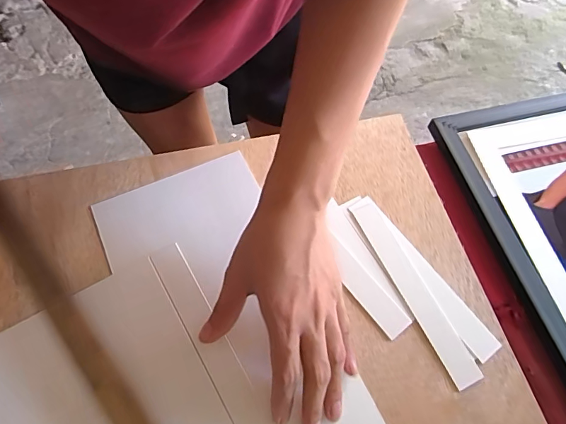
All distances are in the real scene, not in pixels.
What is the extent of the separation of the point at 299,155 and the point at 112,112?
4.081ft

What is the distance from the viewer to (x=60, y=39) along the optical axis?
153.6 centimetres

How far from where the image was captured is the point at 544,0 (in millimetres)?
1758

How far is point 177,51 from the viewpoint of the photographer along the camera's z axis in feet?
1.117

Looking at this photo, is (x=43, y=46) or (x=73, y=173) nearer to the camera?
(x=73, y=173)

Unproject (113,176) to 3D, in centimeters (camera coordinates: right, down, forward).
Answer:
(-16.8, -3.6, 42.0)

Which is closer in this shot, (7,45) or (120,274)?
(120,274)

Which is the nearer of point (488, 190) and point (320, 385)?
point (320, 385)

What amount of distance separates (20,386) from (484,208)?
16.92 inches

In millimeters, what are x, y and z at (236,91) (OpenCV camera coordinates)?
(-59, -155, 531)

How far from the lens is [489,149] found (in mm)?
452

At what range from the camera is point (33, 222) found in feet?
1.295

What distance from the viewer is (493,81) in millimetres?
1540

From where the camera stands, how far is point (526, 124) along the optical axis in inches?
17.94

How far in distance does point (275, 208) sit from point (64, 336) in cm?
18.9

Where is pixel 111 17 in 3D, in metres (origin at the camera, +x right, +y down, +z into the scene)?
(-0.122, -0.139, 0.294)

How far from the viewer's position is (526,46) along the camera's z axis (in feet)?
5.249

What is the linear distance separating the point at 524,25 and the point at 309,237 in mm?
1864

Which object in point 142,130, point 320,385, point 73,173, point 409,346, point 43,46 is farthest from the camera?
point 43,46

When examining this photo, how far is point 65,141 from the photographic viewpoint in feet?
4.356

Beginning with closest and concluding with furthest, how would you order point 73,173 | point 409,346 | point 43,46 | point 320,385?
point 320,385, point 409,346, point 73,173, point 43,46

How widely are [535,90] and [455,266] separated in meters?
1.472

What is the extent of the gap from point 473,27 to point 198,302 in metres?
1.728
